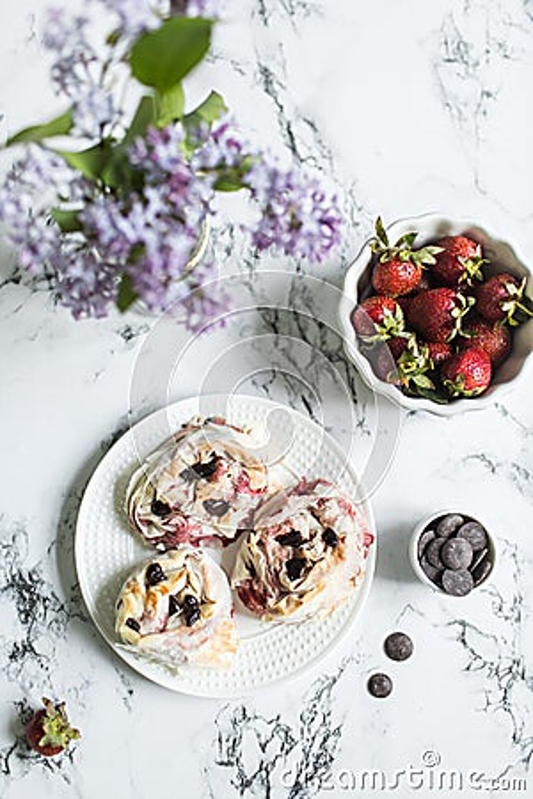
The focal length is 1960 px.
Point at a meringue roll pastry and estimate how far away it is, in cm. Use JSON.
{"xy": [302, 553], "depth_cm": 132.2}
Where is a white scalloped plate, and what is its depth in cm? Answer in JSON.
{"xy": [127, 547], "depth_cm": 135.1}
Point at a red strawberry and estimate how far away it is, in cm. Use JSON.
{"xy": [398, 261], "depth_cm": 130.1}
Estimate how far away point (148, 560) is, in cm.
134.2
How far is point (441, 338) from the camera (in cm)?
130.3
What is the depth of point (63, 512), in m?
1.363
